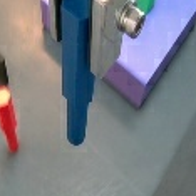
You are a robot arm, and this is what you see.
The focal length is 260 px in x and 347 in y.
the board at pixel column 170, row 32 observed depth (meters)	0.469
the surface at column 124, row 145 camera distance (meters)	0.421
the surface at column 146, row 98 camera depth (meters)	0.467
nearer to lens (the surface at column 141, row 74 / the peg at pixel column 77, row 79)	peg at pixel column 77, row 79
